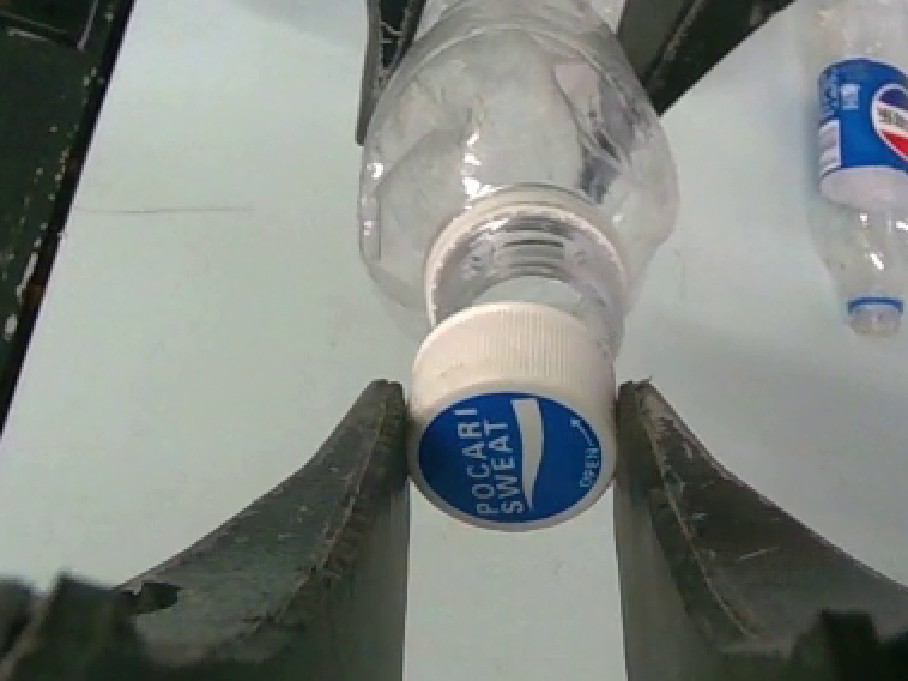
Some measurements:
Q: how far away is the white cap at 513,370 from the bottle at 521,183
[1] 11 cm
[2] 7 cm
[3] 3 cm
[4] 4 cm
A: 4
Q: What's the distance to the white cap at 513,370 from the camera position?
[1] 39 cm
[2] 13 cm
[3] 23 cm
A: 2
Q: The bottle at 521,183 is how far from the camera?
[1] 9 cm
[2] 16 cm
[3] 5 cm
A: 2
